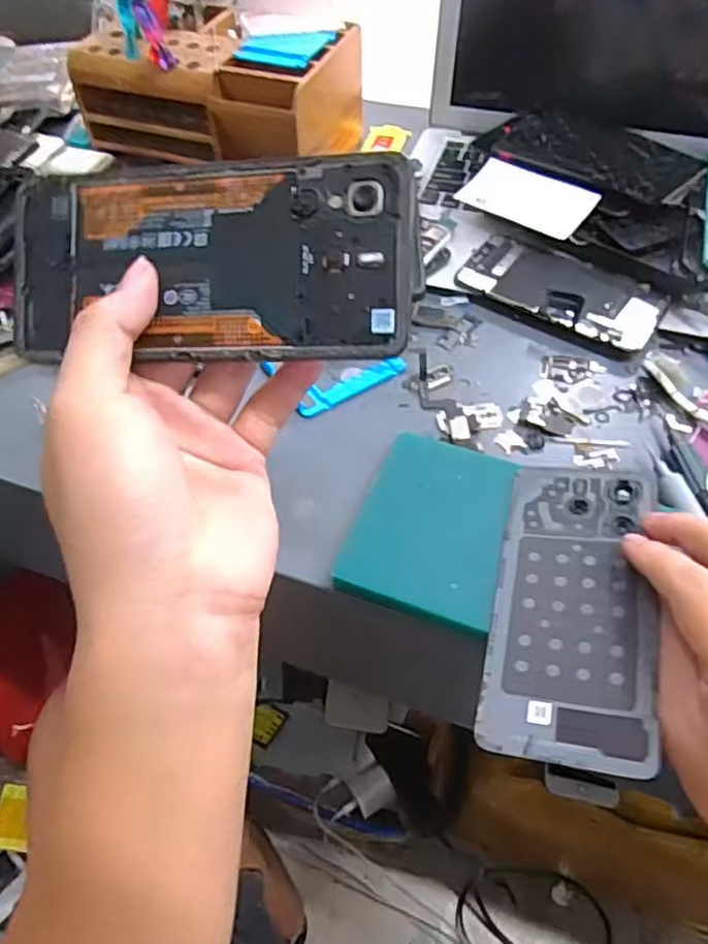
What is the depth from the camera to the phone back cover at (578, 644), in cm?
32.0
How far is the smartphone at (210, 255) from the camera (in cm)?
25.3
